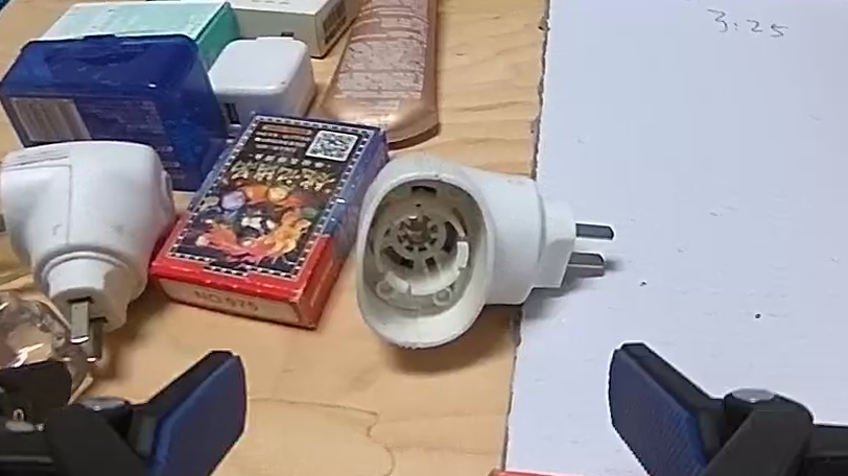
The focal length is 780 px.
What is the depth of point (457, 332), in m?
0.226
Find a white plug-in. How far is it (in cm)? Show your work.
Pixel: (455, 263)
Endpoints: (463, 334), (499, 173)
Apparent size = √((499 − 463)² + (334 − 173)²) = 165 px
Physical size ≈ 4.8 cm
Depth = focal length × physical size ÷ apparent size = 780 × 4.8 ÷ 165 = 22.7 cm
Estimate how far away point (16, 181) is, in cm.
24.4
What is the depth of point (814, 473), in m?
0.082
